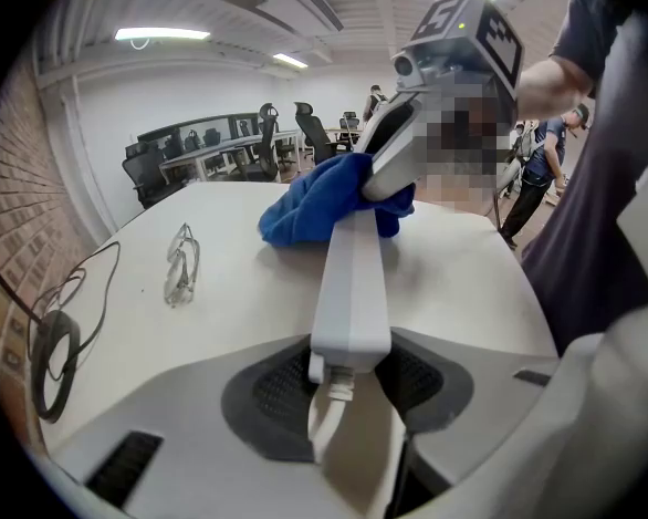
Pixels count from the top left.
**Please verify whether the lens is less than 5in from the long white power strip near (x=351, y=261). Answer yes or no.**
Yes

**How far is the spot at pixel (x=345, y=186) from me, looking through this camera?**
Looks like 11.0cm.

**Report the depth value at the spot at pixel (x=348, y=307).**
The depth is 8.3cm.

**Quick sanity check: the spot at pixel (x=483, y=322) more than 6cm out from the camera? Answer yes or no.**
Yes

